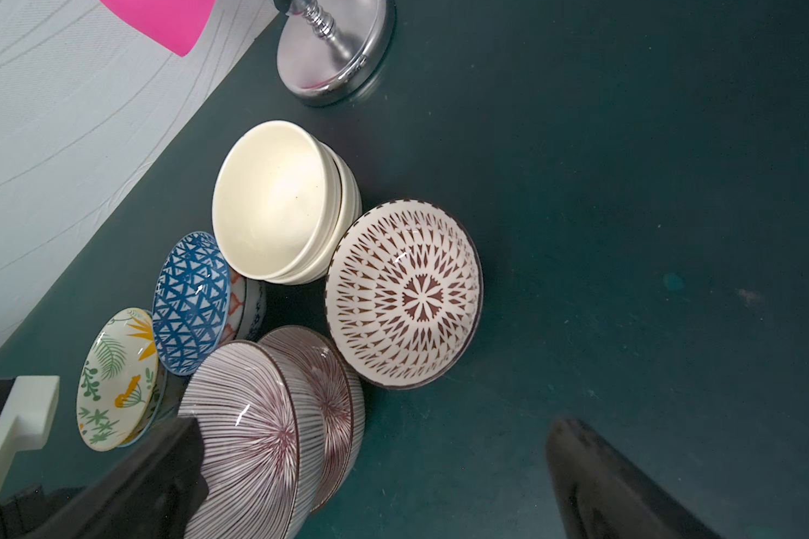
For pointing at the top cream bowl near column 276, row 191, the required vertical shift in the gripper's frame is down.
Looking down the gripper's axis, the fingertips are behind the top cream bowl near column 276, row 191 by 24.7 cm.
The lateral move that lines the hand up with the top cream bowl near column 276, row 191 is 7.7 cm left.
